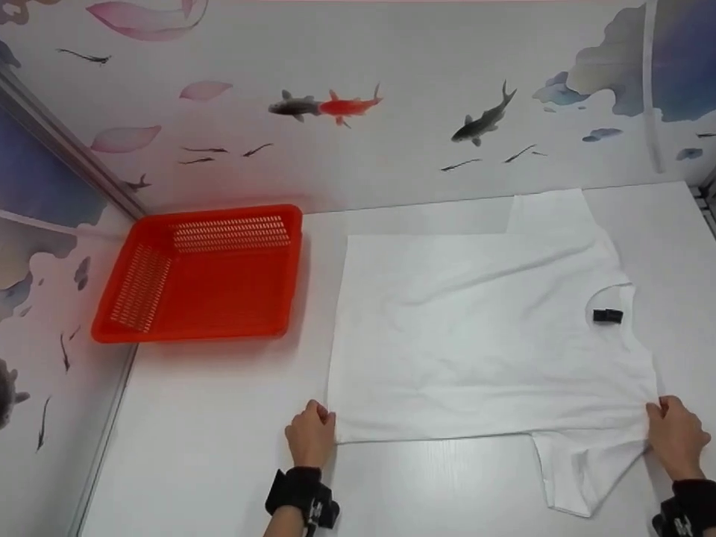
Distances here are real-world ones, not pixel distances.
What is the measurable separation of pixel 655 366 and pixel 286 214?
686mm

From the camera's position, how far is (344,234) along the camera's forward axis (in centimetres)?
85.3

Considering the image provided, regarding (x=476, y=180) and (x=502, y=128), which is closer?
(x=502, y=128)

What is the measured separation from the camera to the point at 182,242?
2.889 feet

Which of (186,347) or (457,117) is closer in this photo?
(457,117)

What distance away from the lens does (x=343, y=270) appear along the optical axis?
80.3cm

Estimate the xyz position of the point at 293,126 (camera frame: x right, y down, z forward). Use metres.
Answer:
(-0.114, -0.253, 0.719)

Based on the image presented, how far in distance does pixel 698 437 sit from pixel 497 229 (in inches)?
17.87

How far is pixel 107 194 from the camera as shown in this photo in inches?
32.47

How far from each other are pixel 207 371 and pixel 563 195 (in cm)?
78.6

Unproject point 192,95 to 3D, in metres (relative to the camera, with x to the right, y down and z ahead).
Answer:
(-0.262, -0.276, 0.657)

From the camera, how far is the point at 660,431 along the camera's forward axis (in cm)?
50.3

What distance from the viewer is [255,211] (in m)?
0.798

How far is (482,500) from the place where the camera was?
1.845ft

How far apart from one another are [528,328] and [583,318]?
0.096m

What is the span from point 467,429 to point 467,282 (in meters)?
0.257

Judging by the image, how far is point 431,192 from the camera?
79.9 centimetres

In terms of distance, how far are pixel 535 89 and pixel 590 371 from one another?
46.4 centimetres

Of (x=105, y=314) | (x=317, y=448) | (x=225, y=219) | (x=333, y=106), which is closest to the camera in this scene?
(x=317, y=448)

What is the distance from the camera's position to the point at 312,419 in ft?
1.989

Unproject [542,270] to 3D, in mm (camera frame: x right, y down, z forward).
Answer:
(342, 3, 709)

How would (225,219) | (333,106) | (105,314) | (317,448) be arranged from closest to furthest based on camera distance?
(317,448) < (333,106) < (105,314) < (225,219)

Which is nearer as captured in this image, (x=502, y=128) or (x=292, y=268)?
(x=502, y=128)
